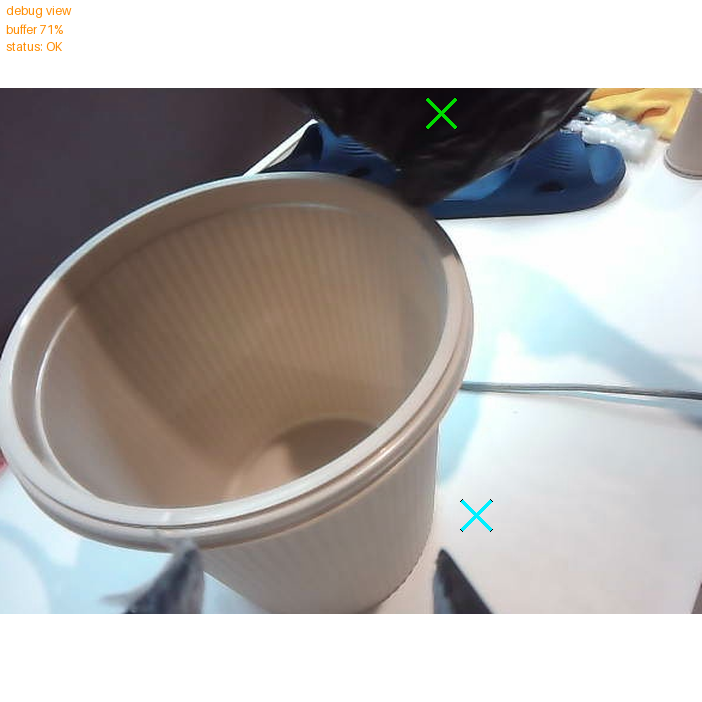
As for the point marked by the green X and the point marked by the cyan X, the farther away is the point marked by the cyan X.
